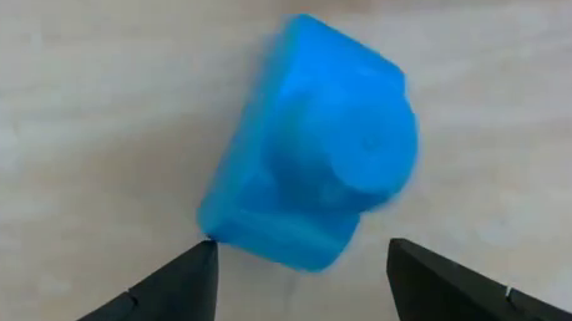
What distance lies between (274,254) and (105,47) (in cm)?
7.4

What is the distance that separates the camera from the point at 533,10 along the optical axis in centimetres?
15.7

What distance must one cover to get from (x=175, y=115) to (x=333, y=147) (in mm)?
51

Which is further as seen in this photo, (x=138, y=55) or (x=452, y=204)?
(x=452, y=204)

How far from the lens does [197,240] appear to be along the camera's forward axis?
0.119m

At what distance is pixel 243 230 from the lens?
0.103m

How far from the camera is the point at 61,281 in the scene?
0.108 metres

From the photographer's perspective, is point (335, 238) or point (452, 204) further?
point (452, 204)

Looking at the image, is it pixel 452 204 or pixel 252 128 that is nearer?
pixel 252 128

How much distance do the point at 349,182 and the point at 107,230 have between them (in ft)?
0.228

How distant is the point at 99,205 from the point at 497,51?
0.146 meters

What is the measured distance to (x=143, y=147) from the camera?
11.4cm

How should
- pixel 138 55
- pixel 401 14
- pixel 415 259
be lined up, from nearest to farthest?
pixel 415 259
pixel 138 55
pixel 401 14

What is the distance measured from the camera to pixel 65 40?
10.7cm

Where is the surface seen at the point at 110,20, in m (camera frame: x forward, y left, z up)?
(0.111, 0.049, 0.039)

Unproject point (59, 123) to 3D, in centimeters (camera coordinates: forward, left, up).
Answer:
(10.7, 6.2, 1.0)

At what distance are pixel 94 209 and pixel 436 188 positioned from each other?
0.372 feet

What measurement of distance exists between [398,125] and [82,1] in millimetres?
90

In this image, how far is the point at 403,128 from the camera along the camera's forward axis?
9.8 centimetres

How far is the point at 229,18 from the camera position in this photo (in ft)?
0.398

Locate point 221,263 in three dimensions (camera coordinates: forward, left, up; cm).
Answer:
(12.2, 2.0, -3.2)

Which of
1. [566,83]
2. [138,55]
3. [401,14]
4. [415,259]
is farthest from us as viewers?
[566,83]

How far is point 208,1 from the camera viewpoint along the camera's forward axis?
119mm
